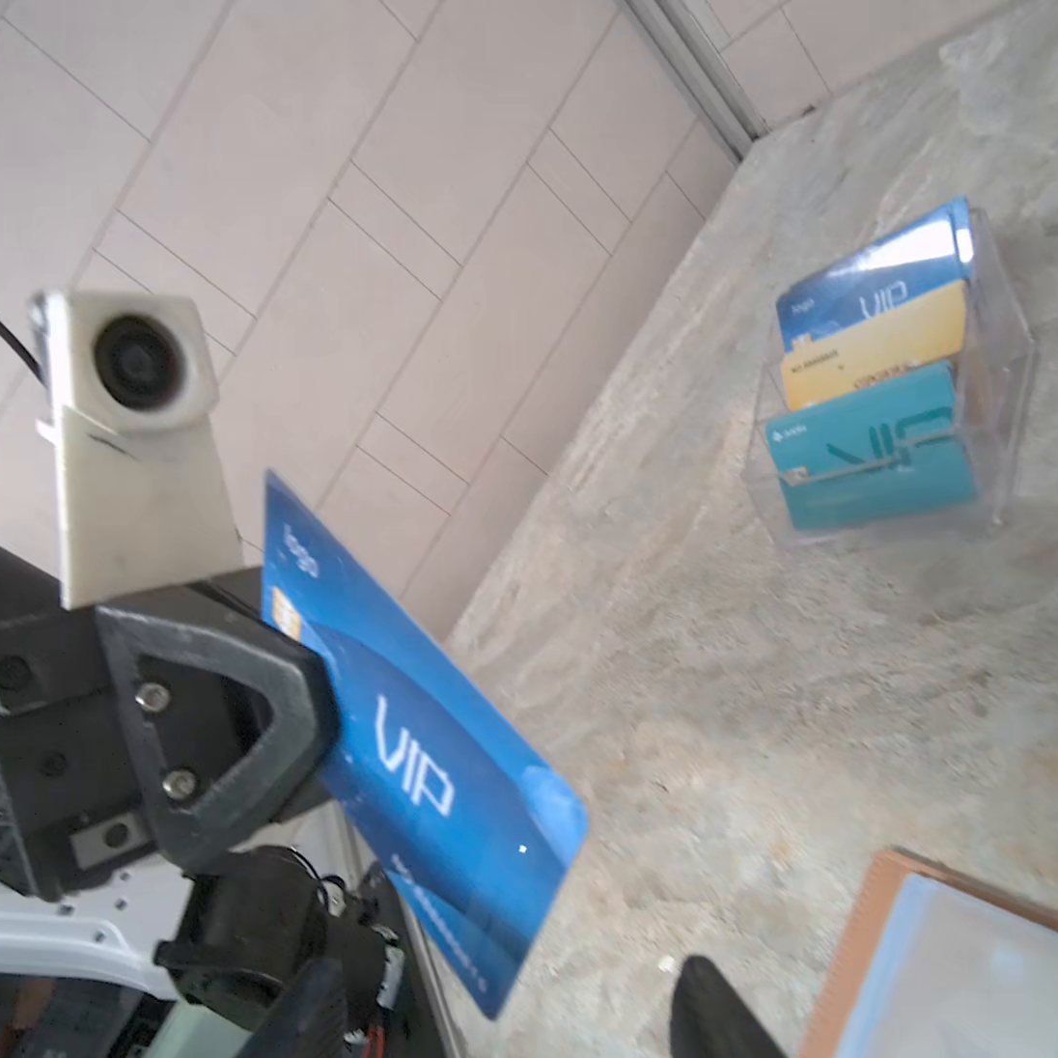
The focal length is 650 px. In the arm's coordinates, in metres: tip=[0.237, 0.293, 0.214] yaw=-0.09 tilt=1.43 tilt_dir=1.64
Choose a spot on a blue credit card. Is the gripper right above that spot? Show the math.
Blue credit card: pixel (461, 806)
Spot straight below the gripper: (510, 1007)
Gap right in the picture ≈ 0.009 m (as if seen from straight overhead; perspective puts the point's pixel left of the landing spot)
Gap up in the picture ≈ 0.020 m
Picture right, in the arm's axes = (cos(yaw), sin(yaw)) = (cos(-0.09), sin(-0.09)) = (0.996, -0.090)
Picture up, in the arm's axes = (-sin(yaw), cos(yaw)) = (0.090, 0.996)
Move = gap right × picture right + gap up × picture up = 0.009 × (0.996, -0.090) + 0.020 × (0.090, 0.996) = (0.011, 0.019) m
Goal = tip + move = (0.237, 0.293) + (0.011, 0.019) = (0.248, 0.312) m
Length of the move = √(0.011² + 0.019²) = 0.022 m
Lined up (within 0.02 m)? 0.022 ≥ 0.02, so no
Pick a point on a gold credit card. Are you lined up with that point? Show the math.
Gold credit card: pixel (911, 335)
Spot straight below the gripper: (510, 1007)
Gap right in the picture ≈ 0.135 m
Gap up in the picture ≈ 0.263 m
Picture right, in the arm's axes = (cos(yaw), sin(yaw)) = (cos(-0.09), sin(-0.09)) = (0.996, -0.090)
Picture up, in the arm's axes = (-sin(yaw), cos(yaw)) = (0.090, 0.996)
Move = gap right × picture right + gap up × picture up = 0.135 × (0.996, -0.090) + 0.263 × (0.090, 0.996) = (0.158, 0.250) m
Goal = tip + move = (0.237, 0.293) + (0.158, 0.250) = (0.395, 0.543) m
Length of the move = √(0.158² + 0.250²) = 0.296 m
Lined up (within 0.02 m)? 0.296 ≥ 0.02, so no
